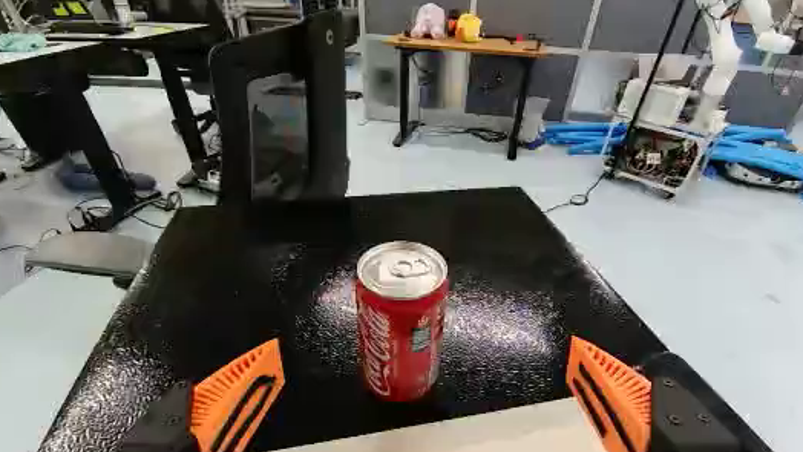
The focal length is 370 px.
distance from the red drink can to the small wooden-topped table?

2.66 m

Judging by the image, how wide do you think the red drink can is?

0.05 m

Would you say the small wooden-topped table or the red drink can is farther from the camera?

the small wooden-topped table

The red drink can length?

0.11 m

